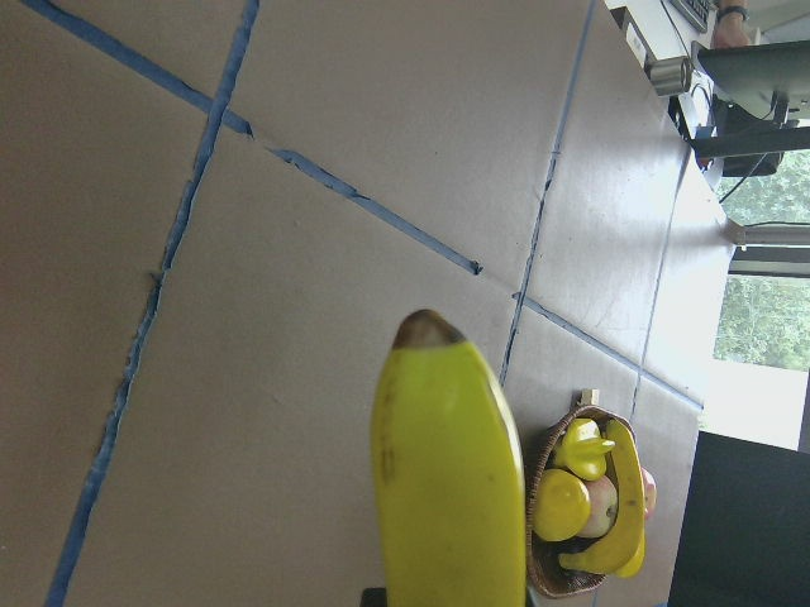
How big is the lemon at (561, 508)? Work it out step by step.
Physical span ~ 7.1 cm
Edges: (561, 471), (561, 539)
Span in the image = 539 - 471 = 68 px
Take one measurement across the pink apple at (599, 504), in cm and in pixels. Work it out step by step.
Physical span ~ 6.9 cm
Edges: (595, 536), (604, 476)
Span in the image = sqrt((604 - 595)**2 + (536 - 476)**2) = 61 px
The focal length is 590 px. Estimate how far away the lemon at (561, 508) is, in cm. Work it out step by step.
Depth = focal length * physical span / span in the image = 590 * 7.1 / 68 = 61.6 cm
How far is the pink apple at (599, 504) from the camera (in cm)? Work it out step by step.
Depth = focal length * physical span / span in the image = 590 * 6.9 / 61 = 66.7 cm
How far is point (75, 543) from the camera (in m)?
0.325
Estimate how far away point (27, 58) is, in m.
0.288
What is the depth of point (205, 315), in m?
0.372
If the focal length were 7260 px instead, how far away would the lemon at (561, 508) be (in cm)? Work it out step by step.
Depth = focal length * physical span / span in the image = 7260 * 7.1 / 68 = 758.0 cm
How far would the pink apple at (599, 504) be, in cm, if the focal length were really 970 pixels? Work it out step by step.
Depth = focal length * physical span / span in the image = 970 * 6.9 / 61 = 109.7 cm
